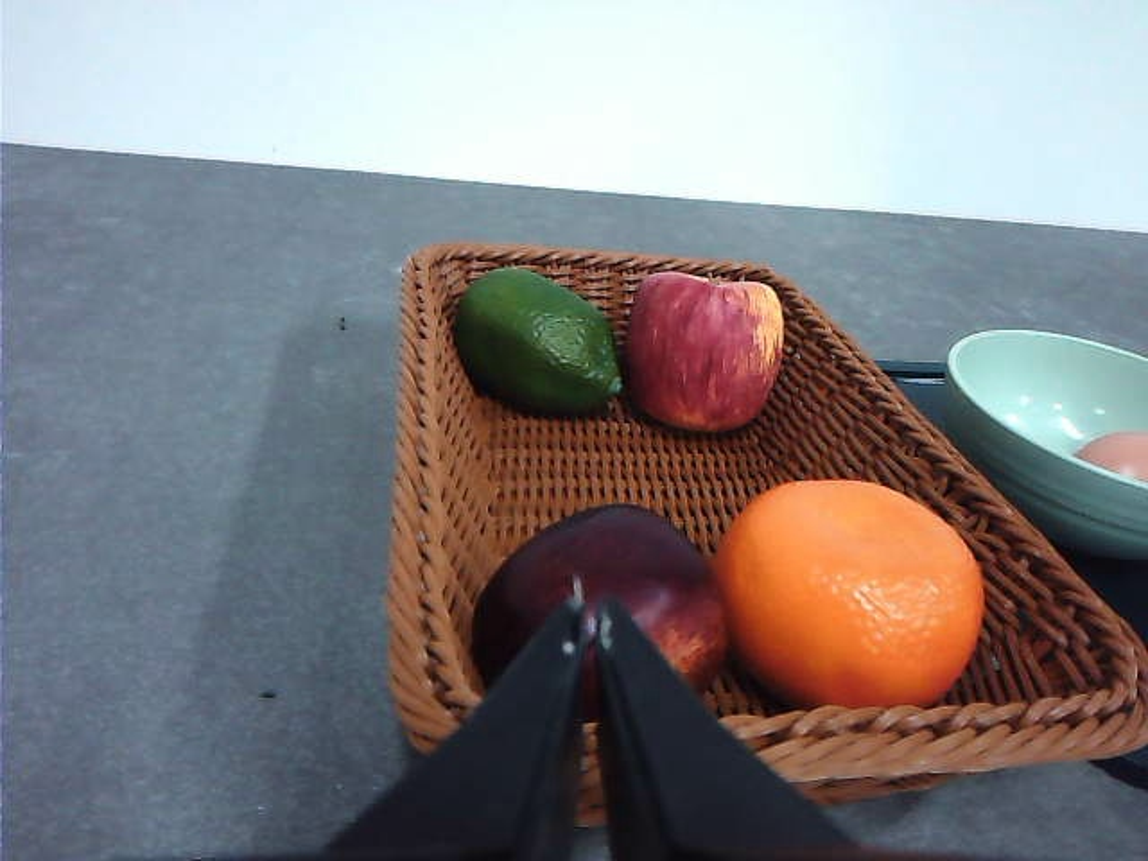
1. Would the green fruit make it through a 0.1 metres-wide passage? Return a boolean.
True
2. Let's figure out how wide the apple seen at (x=704, y=341) is.
Approx. 0.07 metres.
3. Can you estimate how long the green fruit is?
Approx. 0.08 metres.
